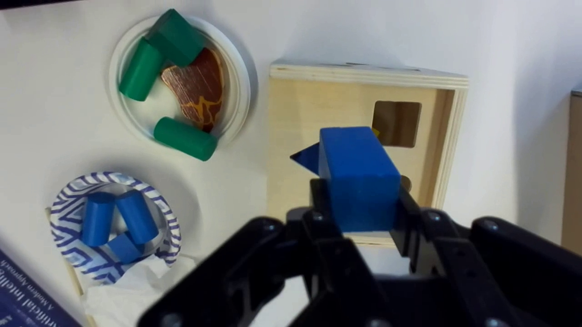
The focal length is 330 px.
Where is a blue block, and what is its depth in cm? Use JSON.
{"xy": [361, 181], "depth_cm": 14.3}
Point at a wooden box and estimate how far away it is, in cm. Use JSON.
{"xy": [291, 109], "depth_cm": 24.1}
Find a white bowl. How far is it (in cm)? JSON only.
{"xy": [242, 91], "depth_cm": 35.6}
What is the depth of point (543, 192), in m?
0.408
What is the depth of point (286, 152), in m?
0.255
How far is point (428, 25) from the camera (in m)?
0.347
